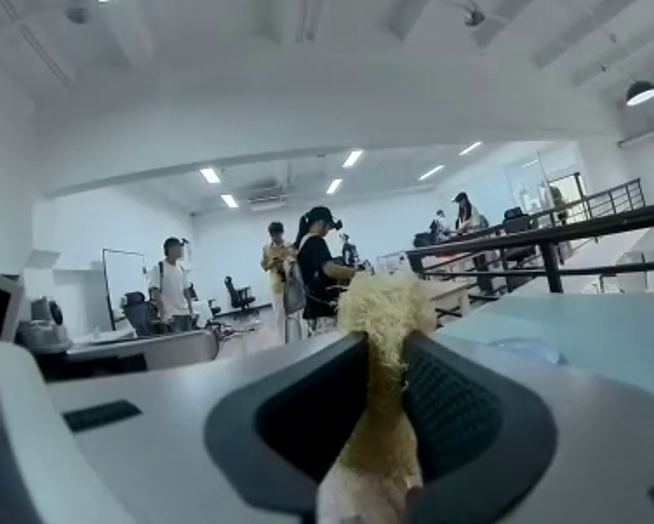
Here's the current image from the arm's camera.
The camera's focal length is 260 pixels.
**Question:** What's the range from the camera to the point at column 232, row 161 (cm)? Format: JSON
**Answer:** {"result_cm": 219.4}

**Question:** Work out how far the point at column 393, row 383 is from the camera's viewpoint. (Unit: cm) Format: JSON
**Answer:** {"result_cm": 10.5}

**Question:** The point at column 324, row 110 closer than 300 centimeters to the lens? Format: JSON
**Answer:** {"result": true}

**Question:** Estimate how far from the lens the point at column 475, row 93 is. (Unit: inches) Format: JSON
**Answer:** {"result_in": 104.1}

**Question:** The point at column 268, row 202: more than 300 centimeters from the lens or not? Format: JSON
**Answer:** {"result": true}

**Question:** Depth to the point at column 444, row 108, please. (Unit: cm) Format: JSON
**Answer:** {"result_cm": 254.9}

